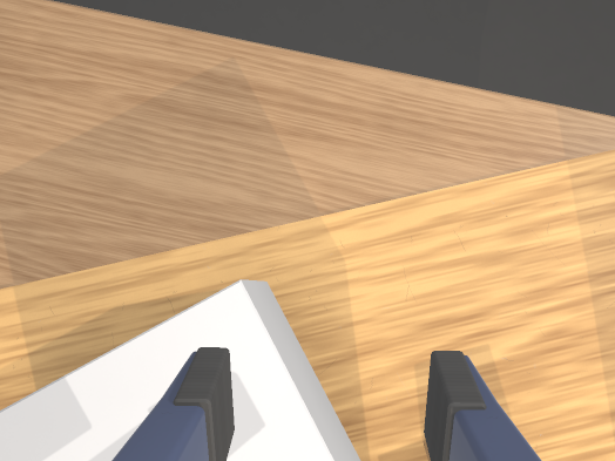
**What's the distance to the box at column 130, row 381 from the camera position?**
18.5 centimetres

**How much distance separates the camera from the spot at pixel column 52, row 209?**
27.7 centimetres

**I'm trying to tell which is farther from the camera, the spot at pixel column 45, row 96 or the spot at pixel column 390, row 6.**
The spot at pixel column 390, row 6

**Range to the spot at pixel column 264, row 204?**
27.1 centimetres

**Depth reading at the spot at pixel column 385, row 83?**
27.6 centimetres

